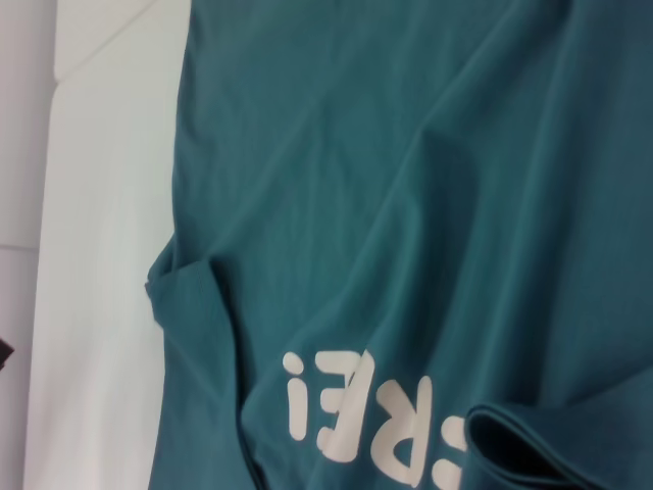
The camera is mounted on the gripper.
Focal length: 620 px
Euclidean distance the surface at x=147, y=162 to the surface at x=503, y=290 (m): 0.42
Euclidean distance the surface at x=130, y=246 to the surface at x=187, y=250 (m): 0.16
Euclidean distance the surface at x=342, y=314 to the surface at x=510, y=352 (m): 0.10
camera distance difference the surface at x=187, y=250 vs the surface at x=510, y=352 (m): 0.21
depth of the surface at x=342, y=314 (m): 0.30
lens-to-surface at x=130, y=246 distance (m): 0.58
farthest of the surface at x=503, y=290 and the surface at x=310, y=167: surface at x=310, y=167
